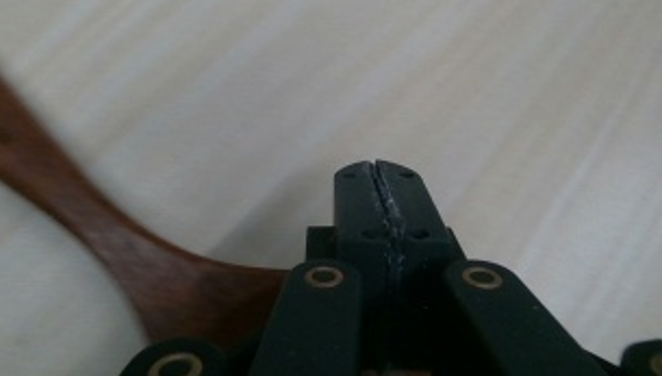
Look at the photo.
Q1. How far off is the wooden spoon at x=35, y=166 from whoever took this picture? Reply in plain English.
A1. As far as I can tell, the wooden spoon at x=35, y=166 is 0.125 metres from the camera.

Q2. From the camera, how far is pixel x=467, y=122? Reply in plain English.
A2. Pixel x=467, y=122 sits 0.146 metres from the camera.

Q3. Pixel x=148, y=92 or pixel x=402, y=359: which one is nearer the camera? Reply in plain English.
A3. Between pixel x=148, y=92 and pixel x=402, y=359, the one more in the foreground is pixel x=402, y=359.

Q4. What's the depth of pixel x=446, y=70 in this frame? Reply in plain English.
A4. As far as I can tell, pixel x=446, y=70 is 0.150 metres from the camera.

